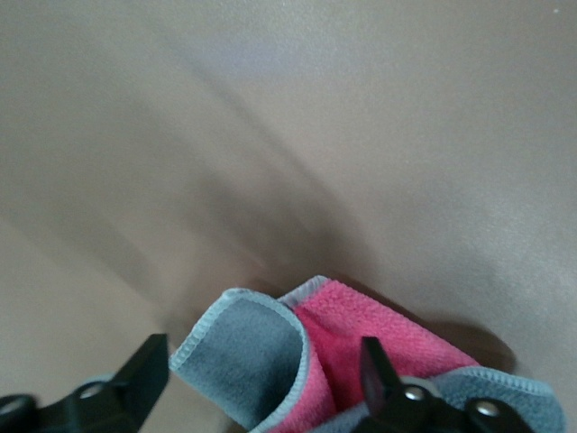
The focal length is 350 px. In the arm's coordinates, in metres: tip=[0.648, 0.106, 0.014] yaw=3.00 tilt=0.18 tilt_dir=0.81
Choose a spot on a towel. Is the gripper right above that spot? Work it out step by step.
Towel: pixel (275, 361)
Going straight down, the gripper lands at: (267, 344)
Error right in the image ≈ 0.003 m
Error up in the image ≈ -0.010 m
Image right, in the arm's axes = (cos(yaw), sin(yaw)) = (cos(3.00), sin(3.00)) = (-0.990, 0.141)
Image up, in the arm's axes = (-sin(yaw), cos(yaw)) = (-0.141, -0.990)
Move = error right · image right + error up · image up = 0.003 · (-0.990, 0.141) + (-0.010) · (-0.141, -0.990) = (-0.002, 0.010) m
New position = tip + move = (0.648, 0.106) + (-0.002, 0.010) = (0.646, 0.116) m
Length of the move = √((-0.002)² + 0.010²) = 0.010 m
Lined up (within 0.02 m)? 0.010 < 0.02, so yes
